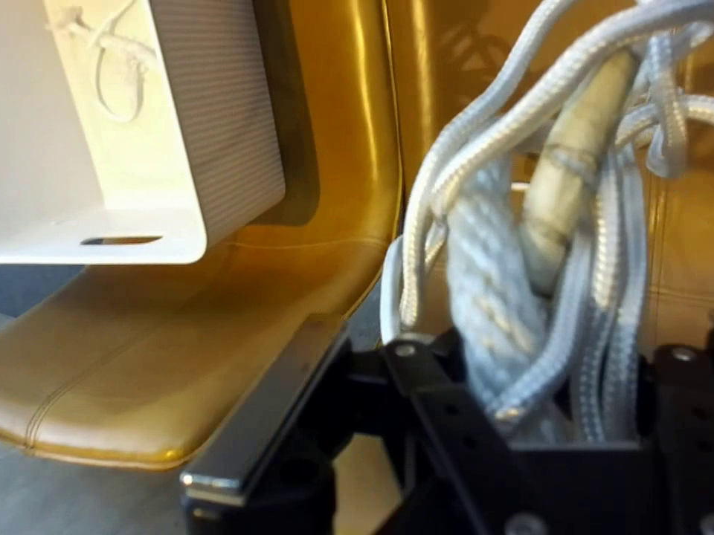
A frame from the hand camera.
- camera to the surface at (x=21, y=37) longer than camera to the surface at (x=497, y=56)?
- yes
- What's the camera's distance to the surface at (x=78, y=377)? Answer in a sentence.
- Looking through the camera, the surface at (x=78, y=377) is about 46.7 centimeters away.
- distance the surface at (x=78, y=377) and the surface at (x=499, y=347)
Answer in a sentence.
- The distance from the surface at (x=78, y=377) to the surface at (x=499, y=347) is 43.2 centimeters.
- For the log: distance between the surface at (x=497, y=56) and the surface at (x=159, y=37)? Answer in a sentence.
- In the real scene, the surface at (x=497, y=56) and the surface at (x=159, y=37) are separated by 25.7 centimeters, point to point.
- How far away from the viewer does the surface at (x=499, y=347) sit? Answer in a sentence.
- The camera is separated from the surface at (x=499, y=347) by 13.0 centimeters.
- please estimate depth for the surface at (x=181, y=286)
Answer in a sentence.
- The camera's distance to the surface at (x=181, y=286) comes out to 59.0 centimeters.
